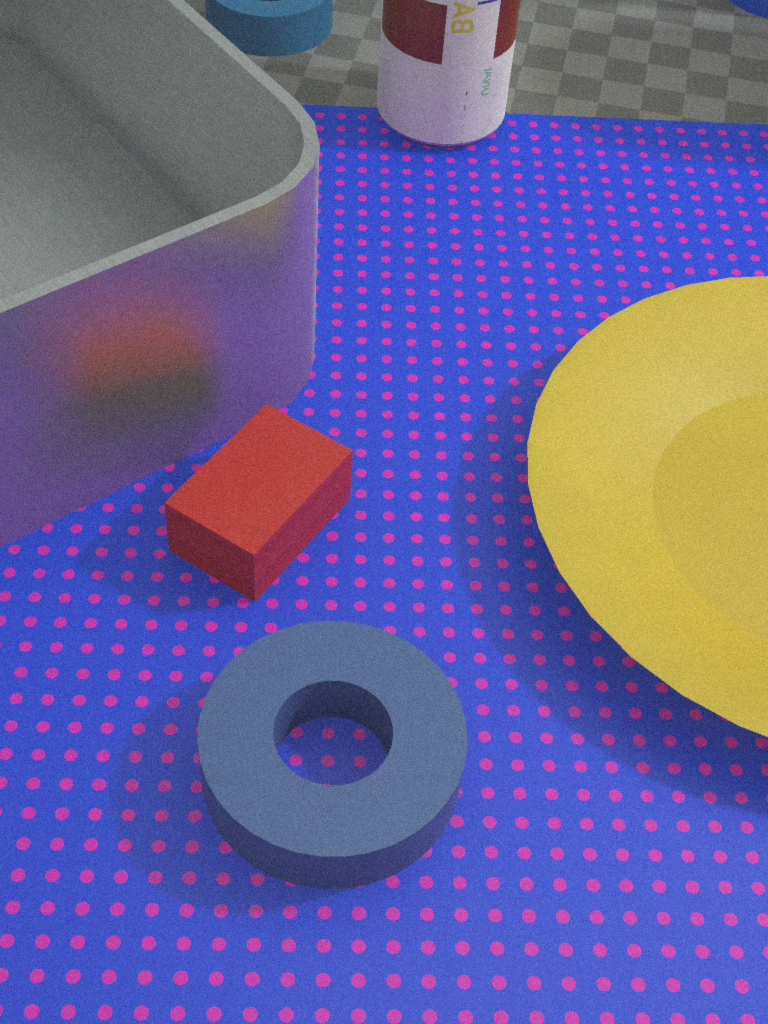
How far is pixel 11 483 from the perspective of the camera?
1.367 feet

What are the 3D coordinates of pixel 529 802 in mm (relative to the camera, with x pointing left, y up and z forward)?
(-40, -80, 387)

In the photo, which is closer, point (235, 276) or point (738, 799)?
point (738, 799)

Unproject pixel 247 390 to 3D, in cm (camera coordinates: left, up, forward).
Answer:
(4.4, 3.9, 45.6)

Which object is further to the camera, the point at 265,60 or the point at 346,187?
the point at 265,60

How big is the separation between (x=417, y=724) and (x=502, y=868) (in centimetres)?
4.4

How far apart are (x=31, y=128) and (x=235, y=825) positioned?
32.3 centimetres

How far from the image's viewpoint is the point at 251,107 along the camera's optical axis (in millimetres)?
454

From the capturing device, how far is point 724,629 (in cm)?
42.0

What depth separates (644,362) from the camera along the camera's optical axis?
0.48 m

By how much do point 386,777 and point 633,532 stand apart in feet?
0.40

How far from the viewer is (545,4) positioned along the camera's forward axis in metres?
0.65

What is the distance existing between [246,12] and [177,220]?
0.12m

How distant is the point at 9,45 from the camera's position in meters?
0.60

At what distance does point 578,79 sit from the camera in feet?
2.00

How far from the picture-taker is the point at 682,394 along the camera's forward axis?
18.91 inches

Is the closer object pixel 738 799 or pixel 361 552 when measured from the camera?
pixel 738 799
